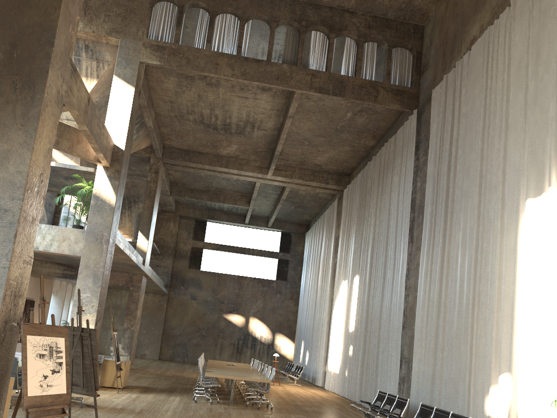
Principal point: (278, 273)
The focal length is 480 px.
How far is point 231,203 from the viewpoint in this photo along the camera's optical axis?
25852 mm

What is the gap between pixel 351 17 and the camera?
46.2 feet

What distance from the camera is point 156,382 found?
1531 centimetres

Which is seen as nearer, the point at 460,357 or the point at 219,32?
the point at 460,357

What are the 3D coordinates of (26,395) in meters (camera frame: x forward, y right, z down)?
(5.14, -2.71, 1.31)

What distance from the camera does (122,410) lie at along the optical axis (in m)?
9.48

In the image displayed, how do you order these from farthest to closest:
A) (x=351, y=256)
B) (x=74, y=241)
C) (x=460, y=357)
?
(x=351, y=256) > (x=74, y=241) > (x=460, y=357)

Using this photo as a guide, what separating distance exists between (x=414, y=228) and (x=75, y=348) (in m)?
9.25

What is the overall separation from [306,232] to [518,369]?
901 inches

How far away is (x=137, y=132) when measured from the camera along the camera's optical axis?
18187mm

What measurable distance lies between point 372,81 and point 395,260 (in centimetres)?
526

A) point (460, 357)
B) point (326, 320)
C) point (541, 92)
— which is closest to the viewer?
point (541, 92)

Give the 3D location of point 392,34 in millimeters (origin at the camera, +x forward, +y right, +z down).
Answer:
(14182, 3381, -7106)

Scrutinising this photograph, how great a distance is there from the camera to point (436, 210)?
37.5 ft

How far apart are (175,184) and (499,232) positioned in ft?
63.7

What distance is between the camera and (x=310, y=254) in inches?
1062

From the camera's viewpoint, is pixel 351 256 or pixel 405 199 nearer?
pixel 405 199

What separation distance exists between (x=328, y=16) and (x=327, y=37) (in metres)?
0.56

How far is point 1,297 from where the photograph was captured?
17.4ft

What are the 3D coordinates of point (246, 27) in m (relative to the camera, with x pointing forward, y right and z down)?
(13.94, -0.94, -7.18)

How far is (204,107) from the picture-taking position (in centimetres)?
1642

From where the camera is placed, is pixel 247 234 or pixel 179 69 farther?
pixel 247 234

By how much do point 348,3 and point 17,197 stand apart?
12.0m
